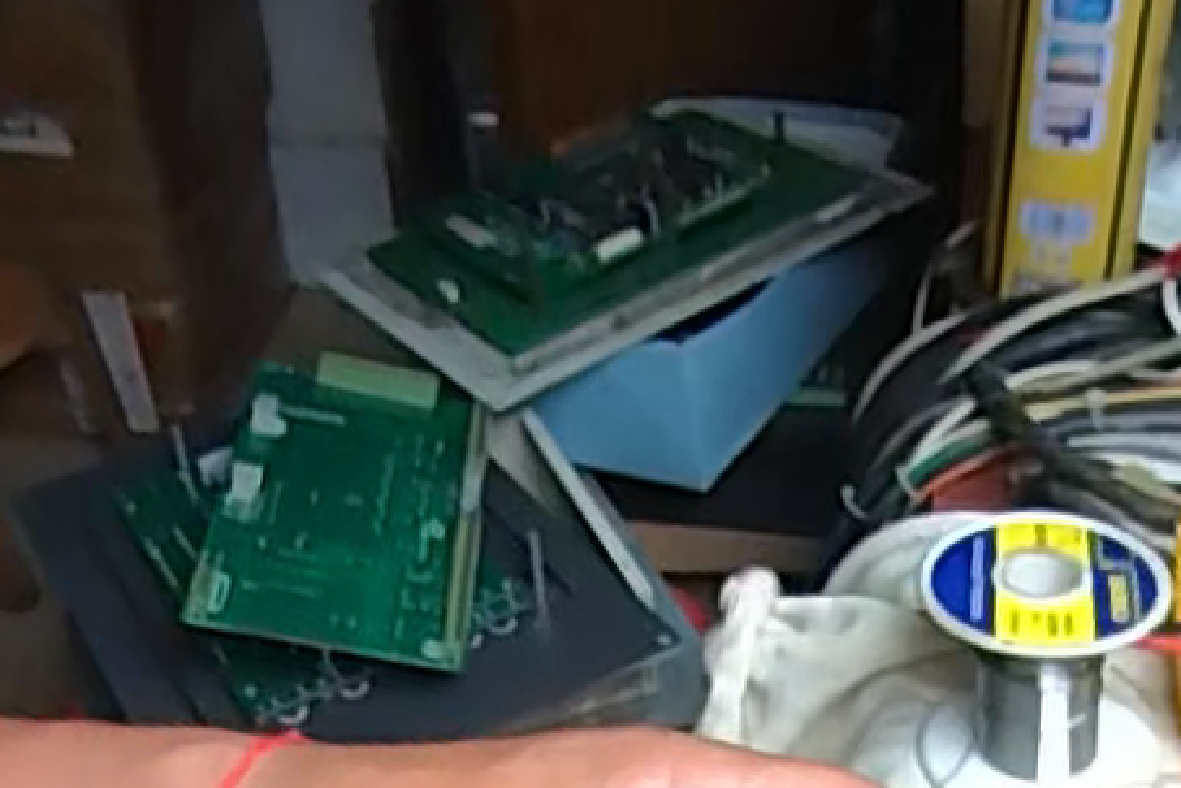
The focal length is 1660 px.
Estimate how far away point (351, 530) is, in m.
0.765
